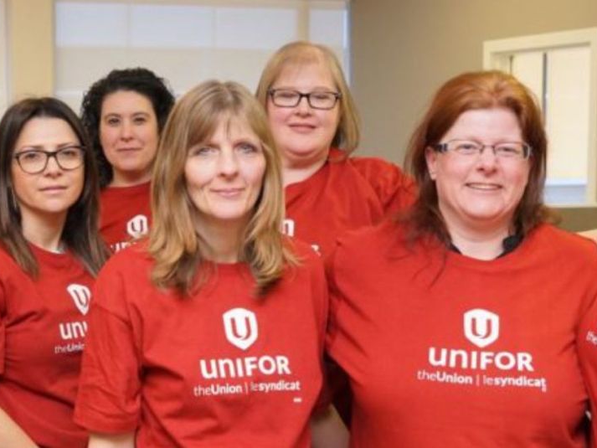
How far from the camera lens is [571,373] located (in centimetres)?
182

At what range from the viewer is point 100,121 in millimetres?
2891

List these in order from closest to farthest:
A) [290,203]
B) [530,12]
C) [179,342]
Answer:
[179,342]
[290,203]
[530,12]

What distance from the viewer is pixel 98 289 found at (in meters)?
1.80

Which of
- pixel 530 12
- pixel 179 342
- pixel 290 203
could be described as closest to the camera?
pixel 179 342

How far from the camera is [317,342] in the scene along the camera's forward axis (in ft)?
6.28

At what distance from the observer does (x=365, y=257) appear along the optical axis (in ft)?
6.59

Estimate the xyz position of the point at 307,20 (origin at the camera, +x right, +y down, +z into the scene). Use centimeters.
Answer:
(8, -179, 814)

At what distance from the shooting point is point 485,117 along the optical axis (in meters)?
1.89

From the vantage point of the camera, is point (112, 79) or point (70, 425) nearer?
point (70, 425)

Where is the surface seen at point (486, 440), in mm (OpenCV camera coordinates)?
(360, 415, 1780)

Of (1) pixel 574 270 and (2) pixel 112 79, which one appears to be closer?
(1) pixel 574 270

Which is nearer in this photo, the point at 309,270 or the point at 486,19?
the point at 309,270

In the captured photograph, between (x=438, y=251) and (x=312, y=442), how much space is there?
499mm

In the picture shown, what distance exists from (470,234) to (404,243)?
0.46 feet

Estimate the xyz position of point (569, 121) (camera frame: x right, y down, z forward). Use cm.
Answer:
(242, -92, 832)

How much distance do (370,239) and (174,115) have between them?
52 cm

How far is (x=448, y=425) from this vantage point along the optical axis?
5.89 ft

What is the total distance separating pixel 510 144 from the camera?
6.21 ft

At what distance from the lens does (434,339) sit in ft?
6.09

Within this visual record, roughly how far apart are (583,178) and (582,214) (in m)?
3.16

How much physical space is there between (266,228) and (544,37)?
4.75 meters

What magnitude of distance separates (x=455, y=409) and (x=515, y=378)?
0.13m
